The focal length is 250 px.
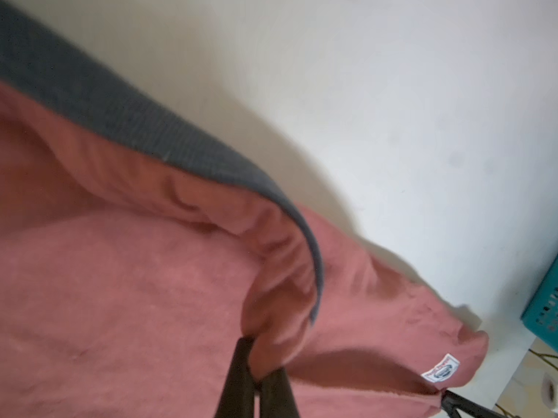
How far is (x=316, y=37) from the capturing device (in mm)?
116

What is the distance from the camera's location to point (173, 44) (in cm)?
8.9

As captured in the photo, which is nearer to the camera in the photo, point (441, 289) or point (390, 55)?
point (390, 55)

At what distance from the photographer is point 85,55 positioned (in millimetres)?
78

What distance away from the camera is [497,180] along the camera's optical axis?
247 millimetres

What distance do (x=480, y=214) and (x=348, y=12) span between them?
0.225 m

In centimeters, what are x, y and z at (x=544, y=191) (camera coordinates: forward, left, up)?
(31.2, -30.3, 1.9)

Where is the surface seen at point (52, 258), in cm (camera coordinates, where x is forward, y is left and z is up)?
(8.4, 8.4, -1.7)

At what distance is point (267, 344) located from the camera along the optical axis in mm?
86

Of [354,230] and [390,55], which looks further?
[354,230]

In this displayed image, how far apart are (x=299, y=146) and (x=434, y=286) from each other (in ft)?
0.680

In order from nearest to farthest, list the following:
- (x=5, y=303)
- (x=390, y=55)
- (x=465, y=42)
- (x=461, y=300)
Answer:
(x=5, y=303) → (x=390, y=55) → (x=465, y=42) → (x=461, y=300)

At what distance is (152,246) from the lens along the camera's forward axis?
10.4cm

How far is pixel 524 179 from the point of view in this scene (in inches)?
10.85

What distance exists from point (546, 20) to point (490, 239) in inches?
7.14

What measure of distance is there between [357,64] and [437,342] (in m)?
0.284

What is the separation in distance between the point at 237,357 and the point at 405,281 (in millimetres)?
171

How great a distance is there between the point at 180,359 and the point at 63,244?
8.0 centimetres

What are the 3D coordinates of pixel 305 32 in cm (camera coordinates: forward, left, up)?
(11.3, -1.1, 7.4)

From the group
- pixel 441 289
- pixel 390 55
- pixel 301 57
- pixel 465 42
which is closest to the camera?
pixel 301 57

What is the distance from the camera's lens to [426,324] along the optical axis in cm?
25.4

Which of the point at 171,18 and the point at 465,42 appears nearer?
the point at 171,18

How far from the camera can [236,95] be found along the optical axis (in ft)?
0.348
